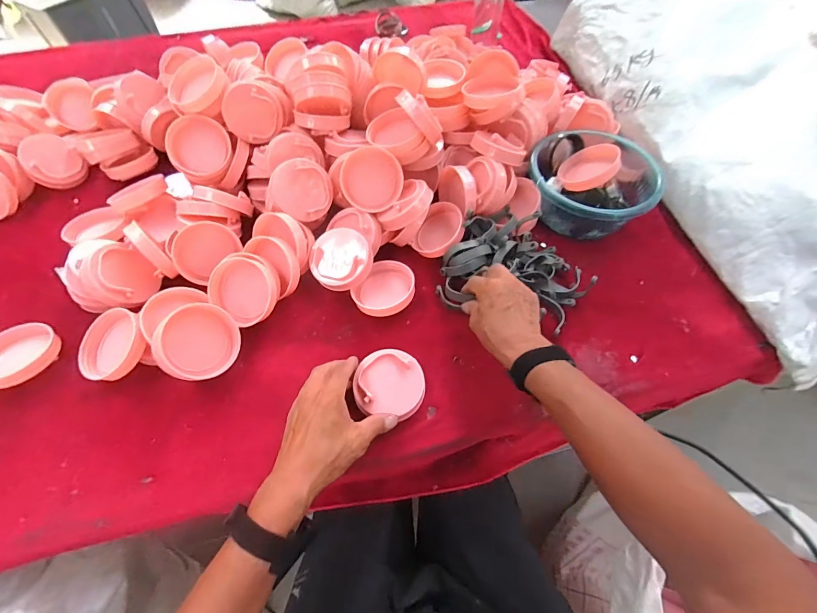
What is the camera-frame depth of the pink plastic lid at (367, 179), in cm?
56.6
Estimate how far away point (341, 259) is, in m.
0.538
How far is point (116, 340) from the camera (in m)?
0.473
